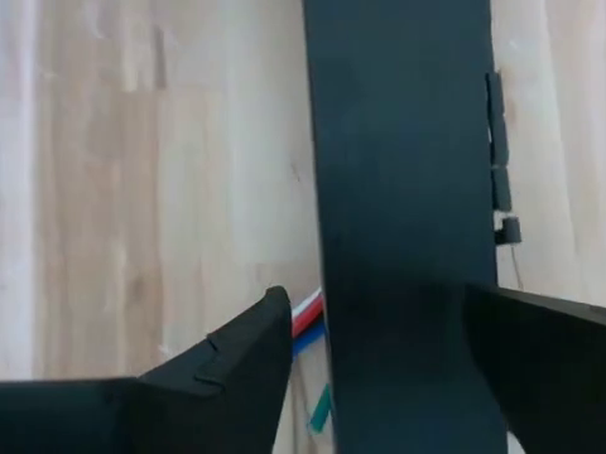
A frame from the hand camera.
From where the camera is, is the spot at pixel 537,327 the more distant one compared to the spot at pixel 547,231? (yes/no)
no
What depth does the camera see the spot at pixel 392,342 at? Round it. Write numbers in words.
ten centimetres
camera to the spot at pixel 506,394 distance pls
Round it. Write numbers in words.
nine centimetres
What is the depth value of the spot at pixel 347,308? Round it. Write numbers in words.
ten centimetres
